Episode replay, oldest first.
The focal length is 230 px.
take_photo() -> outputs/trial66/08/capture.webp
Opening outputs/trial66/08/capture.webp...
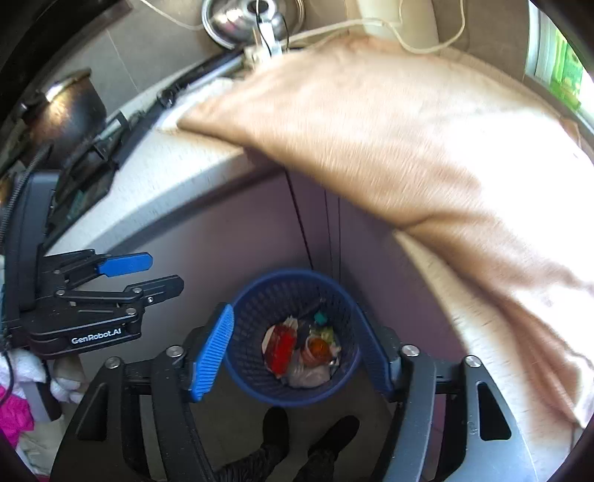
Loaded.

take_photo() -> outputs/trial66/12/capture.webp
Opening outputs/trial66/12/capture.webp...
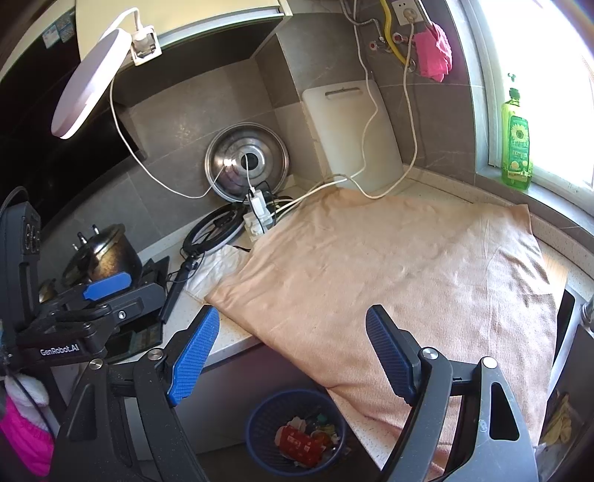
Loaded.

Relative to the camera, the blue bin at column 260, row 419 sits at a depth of 47.9 centimetres.
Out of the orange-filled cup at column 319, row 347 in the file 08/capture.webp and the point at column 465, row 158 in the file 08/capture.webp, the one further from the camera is the orange-filled cup at column 319, row 347 in the file 08/capture.webp.
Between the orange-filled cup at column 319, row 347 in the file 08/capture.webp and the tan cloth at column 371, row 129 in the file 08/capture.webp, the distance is 46.4 centimetres.
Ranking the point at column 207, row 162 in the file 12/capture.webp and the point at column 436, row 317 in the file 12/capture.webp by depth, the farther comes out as the point at column 207, row 162 in the file 12/capture.webp.
